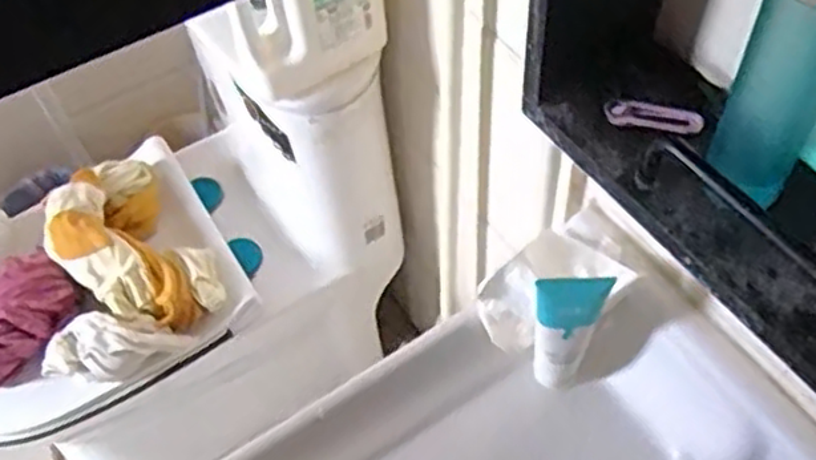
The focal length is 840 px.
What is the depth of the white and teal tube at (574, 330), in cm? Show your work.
Edge pixels: (556, 278), (556, 387)
Actual size ≈ 8.9 cm
Apparent size = 387 - 278 = 109 px
Depth = focal length · actual size / apparent size = 840 · 8.9 / 109 = 68.6 cm
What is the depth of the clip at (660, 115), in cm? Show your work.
Edge pixels: (603, 110), (704, 124)
Actual size ≈ 6.3 cm
Apparent size = √((704 - 603)² + (124 - 110)²) = 102 px
Depth = focal length · actual size / apparent size = 840 · 6.3 / 102 = 51.9 cm
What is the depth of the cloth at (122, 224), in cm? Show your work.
Edge pixels: (74, 172), (187, 330)
Actual size ≈ 26.2 cm
Apparent size = √((187 - 74)² + (330 - 172)²) = 194 px
Depth = focal length · actual size / apparent size = 840 · 26.2 / 194 = 113.4 cm
